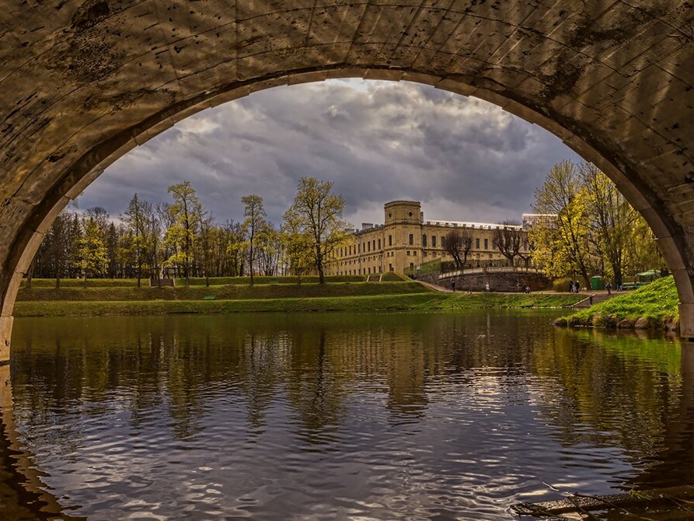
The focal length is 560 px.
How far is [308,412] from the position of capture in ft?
27.3

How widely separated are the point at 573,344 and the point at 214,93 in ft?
43.8

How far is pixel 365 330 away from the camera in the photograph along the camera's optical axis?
26022 millimetres

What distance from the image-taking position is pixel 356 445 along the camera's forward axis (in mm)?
6550

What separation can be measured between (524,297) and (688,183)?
42603mm

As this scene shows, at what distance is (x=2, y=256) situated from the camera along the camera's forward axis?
12294mm

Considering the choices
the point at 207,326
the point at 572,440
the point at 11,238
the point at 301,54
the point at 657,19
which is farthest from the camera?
the point at 207,326

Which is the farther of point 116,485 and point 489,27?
point 489,27

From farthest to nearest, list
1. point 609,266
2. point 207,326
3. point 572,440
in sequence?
point 609,266 → point 207,326 → point 572,440

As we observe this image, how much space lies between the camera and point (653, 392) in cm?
941

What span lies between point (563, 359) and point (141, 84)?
11.4 m

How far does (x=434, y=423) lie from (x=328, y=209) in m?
53.2

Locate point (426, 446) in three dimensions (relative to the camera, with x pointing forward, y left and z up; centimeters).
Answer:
(644, -92, -215)

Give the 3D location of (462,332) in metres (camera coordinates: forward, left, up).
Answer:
(23.91, -4.98, -3.09)

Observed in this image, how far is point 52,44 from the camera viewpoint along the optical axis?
7509 millimetres

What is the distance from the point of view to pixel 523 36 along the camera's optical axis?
380 inches

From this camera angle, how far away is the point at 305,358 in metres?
15.1

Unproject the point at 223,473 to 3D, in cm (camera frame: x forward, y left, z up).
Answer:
(561, 124, -213)

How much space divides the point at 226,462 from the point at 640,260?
4884 centimetres

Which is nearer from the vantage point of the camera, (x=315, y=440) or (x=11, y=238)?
(x=315, y=440)

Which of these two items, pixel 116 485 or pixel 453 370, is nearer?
pixel 116 485

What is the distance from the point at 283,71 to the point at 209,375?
657cm

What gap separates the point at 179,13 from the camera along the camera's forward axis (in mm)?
7849
